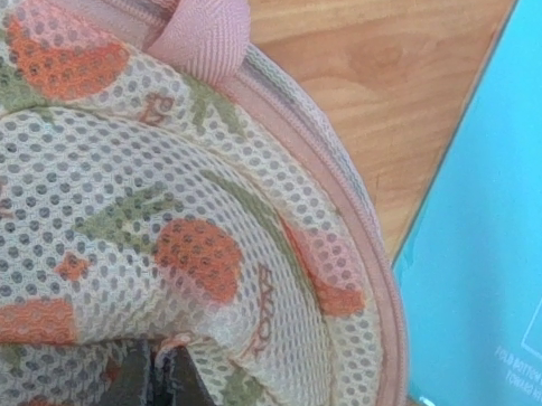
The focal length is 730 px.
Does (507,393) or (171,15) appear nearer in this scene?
(171,15)

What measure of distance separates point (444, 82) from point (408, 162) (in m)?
0.03

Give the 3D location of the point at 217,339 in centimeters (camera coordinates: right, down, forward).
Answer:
(-1.2, 3.0, 15.6)

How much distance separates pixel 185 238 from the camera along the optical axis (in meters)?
0.15

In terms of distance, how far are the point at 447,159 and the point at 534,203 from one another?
4.4 cm

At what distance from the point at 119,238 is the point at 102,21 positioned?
0.04 metres

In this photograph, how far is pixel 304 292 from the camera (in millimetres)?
173

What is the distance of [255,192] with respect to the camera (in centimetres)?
16.4

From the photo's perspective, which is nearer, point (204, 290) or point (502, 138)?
point (204, 290)

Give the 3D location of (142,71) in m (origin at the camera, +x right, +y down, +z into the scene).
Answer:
(-0.027, -0.027, 0.150)

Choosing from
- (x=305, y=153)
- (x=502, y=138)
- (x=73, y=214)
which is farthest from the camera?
(x=502, y=138)

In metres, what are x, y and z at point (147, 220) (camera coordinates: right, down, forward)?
(-0.026, 0.004, 0.149)

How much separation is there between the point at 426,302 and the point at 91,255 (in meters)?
0.12

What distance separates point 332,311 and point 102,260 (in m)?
0.06

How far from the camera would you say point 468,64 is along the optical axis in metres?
0.23

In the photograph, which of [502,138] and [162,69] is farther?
[502,138]

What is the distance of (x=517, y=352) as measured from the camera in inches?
10.12

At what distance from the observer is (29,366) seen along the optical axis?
0.449 ft

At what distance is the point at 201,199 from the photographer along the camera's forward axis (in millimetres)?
156

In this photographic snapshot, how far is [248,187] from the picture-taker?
0.536ft

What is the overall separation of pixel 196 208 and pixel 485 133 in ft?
0.38

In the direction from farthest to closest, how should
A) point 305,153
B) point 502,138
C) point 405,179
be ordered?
1. point 502,138
2. point 405,179
3. point 305,153

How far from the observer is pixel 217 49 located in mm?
158
